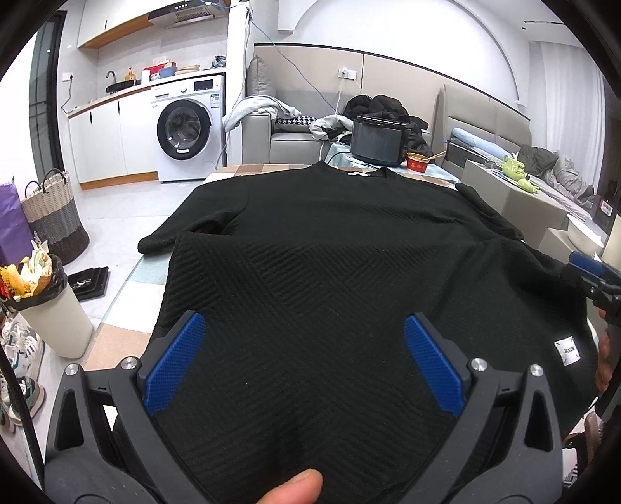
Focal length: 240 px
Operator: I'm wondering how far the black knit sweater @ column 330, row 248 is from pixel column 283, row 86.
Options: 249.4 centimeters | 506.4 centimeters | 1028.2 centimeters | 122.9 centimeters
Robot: 249.4 centimeters
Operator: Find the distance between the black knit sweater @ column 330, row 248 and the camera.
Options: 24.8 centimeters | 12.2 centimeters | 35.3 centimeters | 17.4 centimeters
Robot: 24.8 centimeters
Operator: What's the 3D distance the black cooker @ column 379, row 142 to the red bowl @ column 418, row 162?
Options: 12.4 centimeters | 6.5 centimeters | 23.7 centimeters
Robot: 23.7 centimeters
